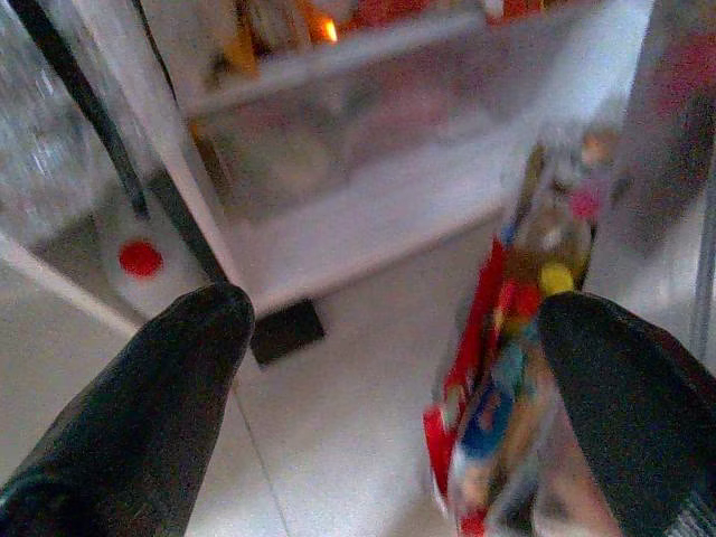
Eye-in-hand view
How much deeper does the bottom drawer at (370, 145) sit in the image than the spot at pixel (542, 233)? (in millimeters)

Roughly 160 mm.

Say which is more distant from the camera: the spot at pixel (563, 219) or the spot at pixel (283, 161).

The spot at pixel (283, 161).

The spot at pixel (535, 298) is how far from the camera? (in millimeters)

Roughly 453 mm.

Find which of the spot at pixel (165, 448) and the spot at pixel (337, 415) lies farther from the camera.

The spot at pixel (337, 415).

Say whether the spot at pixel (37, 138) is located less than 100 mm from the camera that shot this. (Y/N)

N.

